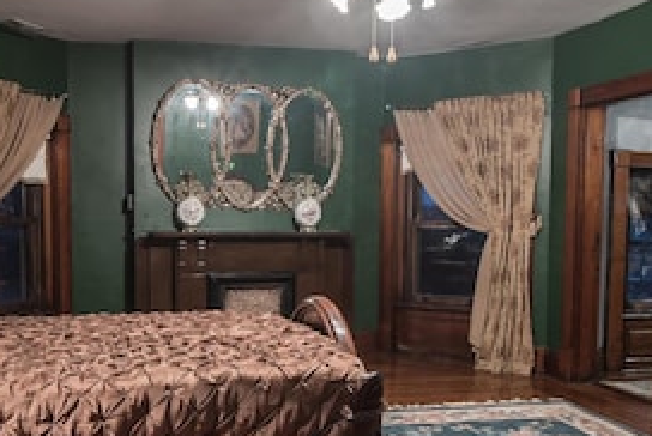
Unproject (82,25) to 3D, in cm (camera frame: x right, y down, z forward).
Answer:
(-183, -142, 541)

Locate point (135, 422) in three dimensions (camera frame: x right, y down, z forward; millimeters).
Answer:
(-573, 616, 2081)

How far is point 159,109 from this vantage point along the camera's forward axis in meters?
5.95

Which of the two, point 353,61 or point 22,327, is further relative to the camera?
point 353,61

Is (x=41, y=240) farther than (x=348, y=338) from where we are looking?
Yes

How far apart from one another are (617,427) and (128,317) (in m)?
2.98

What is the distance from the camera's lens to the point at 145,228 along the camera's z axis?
5.90 meters

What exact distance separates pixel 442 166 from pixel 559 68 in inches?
47.4

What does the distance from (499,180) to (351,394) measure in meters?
4.24

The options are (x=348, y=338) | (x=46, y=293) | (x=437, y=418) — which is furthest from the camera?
(x=46, y=293)

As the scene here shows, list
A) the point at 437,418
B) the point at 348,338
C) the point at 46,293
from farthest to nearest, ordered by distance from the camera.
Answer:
the point at 46,293
the point at 437,418
the point at 348,338

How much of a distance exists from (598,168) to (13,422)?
16.2ft

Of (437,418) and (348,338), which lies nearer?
(348,338)

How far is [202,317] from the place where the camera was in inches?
137

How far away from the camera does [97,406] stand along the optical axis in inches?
80.9

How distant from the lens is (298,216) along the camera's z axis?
6248 mm

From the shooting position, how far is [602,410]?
486cm

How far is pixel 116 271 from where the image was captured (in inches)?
235

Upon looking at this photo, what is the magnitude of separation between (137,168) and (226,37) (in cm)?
128

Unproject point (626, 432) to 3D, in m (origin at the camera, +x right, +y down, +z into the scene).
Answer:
(1.76, 1.28, 4.31)

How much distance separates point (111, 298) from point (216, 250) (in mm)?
987

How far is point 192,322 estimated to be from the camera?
333 centimetres

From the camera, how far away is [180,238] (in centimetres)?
585
